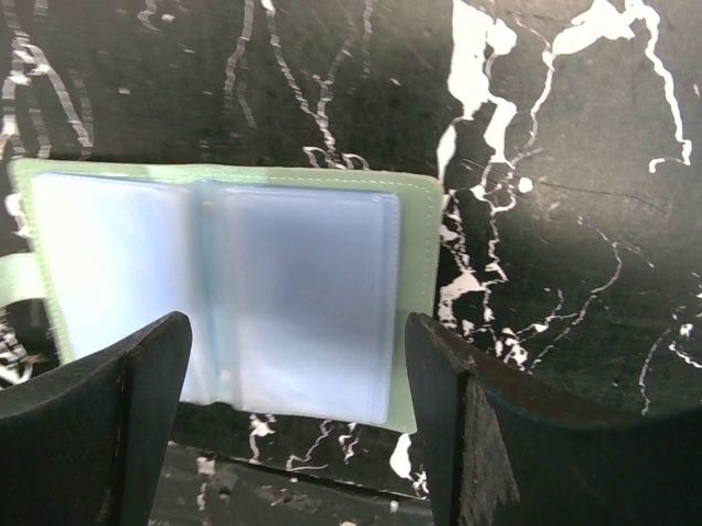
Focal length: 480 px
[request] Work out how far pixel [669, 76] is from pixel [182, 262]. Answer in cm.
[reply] 16.3 centimetres.
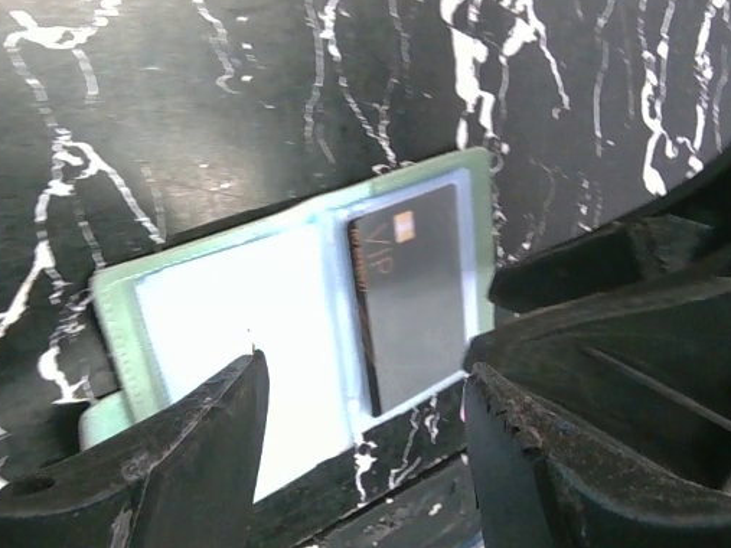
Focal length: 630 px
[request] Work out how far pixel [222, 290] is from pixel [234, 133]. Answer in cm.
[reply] 4.9 centimetres.
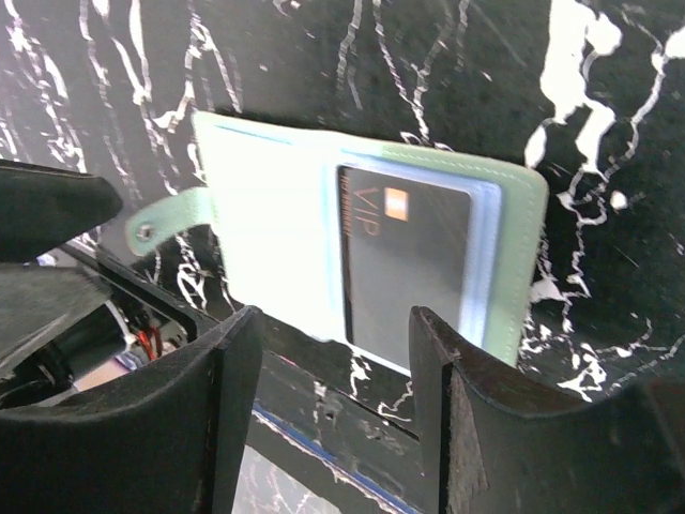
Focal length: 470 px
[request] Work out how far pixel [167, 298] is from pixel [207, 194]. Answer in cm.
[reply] 13.6 centimetres.
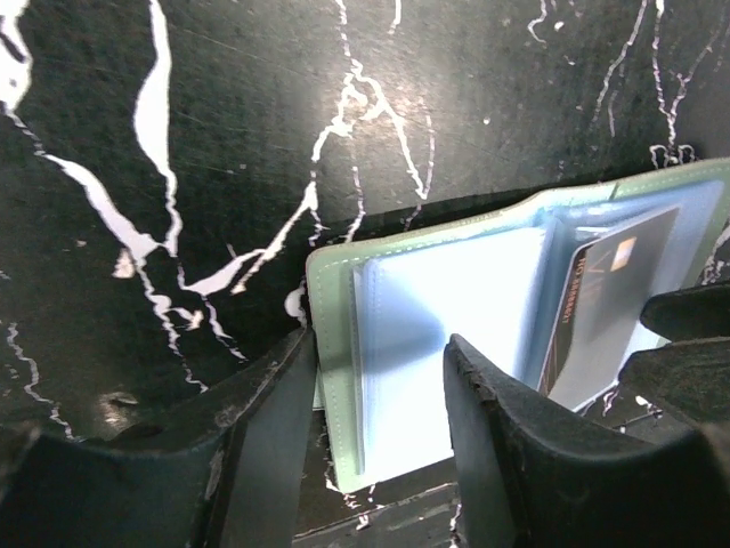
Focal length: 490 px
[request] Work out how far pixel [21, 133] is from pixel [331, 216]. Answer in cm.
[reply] 6.9 centimetres.
